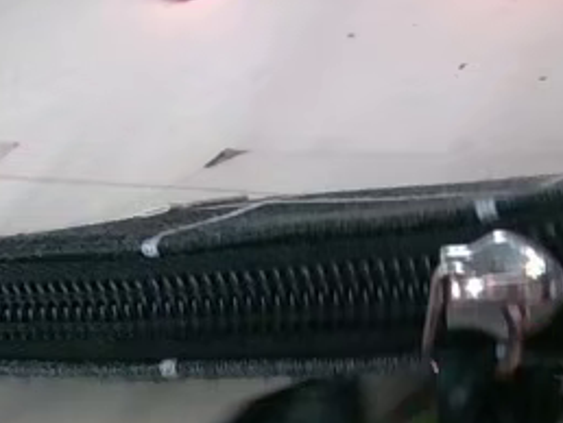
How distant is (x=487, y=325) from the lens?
3.20 inches

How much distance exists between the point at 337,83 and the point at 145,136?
73mm

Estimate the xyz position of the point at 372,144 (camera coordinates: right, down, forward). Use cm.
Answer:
(2.8, -1.9, 26.0)

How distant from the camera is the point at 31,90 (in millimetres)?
397

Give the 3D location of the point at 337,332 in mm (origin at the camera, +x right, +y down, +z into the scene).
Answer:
(6, 14, 97)

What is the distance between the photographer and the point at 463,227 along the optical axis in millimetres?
87

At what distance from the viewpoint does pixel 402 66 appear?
0.289 m

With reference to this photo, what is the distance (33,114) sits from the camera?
0.377 m

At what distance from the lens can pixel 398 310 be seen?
0.301ft

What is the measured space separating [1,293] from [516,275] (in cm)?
7.7

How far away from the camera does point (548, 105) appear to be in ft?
0.785

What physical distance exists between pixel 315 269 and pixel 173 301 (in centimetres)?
2.1

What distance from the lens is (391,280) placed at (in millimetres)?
92

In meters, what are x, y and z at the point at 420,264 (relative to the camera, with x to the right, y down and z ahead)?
(0.015, 0.006, 0.089)

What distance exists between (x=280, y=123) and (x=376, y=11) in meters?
0.067

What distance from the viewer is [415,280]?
8.9cm

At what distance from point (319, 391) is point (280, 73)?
0.240 metres
